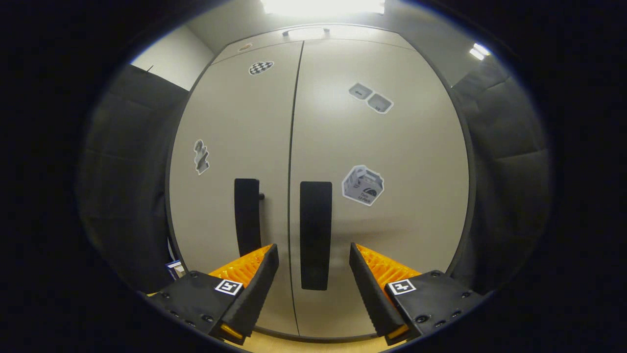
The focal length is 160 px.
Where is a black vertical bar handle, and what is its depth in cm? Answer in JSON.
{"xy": [316, 190], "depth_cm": 14.9}
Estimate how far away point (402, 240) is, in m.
0.161
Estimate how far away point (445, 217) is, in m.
0.152
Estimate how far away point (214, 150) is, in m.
0.206
